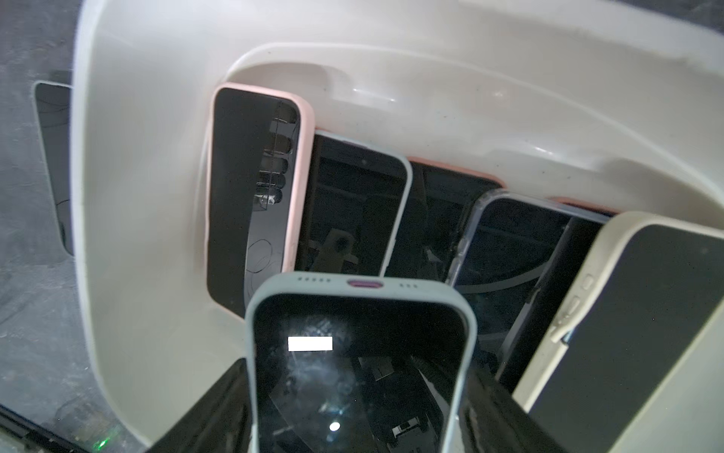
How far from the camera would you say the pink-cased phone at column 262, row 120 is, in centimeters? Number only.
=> 15.1
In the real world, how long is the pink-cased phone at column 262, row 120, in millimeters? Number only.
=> 147
